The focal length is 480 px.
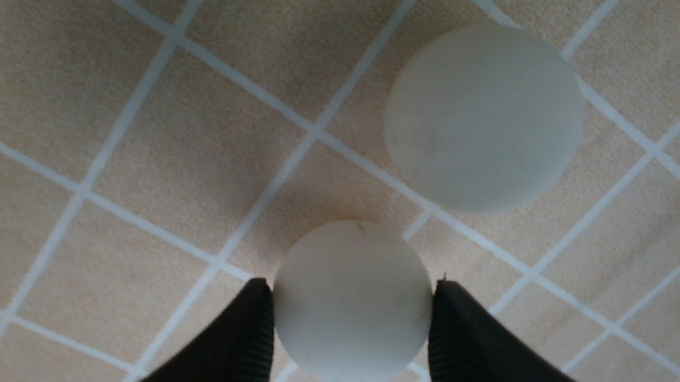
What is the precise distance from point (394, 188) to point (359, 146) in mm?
15

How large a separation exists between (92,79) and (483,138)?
0.292ft

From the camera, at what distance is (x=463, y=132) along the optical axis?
0.09 metres

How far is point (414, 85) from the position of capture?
9.6cm

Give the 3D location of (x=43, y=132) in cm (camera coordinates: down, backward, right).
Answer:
(-1.6, -11.6, -7.2)

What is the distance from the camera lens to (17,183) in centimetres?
12.0

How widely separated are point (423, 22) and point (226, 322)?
7.9cm

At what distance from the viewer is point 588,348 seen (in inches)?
6.09

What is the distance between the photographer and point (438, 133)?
0.301ft

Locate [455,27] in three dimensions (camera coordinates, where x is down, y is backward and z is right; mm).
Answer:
(-40, -113, 27)

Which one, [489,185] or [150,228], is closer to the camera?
[489,185]

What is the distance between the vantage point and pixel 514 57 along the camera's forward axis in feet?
0.30

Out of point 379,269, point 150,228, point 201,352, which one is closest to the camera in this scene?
point 201,352

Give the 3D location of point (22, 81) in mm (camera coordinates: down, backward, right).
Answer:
(-27, -111, -74)

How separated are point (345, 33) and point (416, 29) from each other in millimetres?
17

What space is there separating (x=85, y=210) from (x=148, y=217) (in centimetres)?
1.6

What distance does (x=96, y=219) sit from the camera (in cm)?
12.6

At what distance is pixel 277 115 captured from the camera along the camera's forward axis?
0.12m

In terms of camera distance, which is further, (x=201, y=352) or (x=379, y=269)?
(x=379, y=269)

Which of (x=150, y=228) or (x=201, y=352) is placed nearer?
(x=201, y=352)

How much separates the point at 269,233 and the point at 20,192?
63 millimetres

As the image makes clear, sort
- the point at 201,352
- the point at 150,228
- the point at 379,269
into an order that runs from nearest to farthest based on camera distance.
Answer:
the point at 201,352 < the point at 379,269 < the point at 150,228

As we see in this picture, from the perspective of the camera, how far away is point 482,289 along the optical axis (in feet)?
0.47
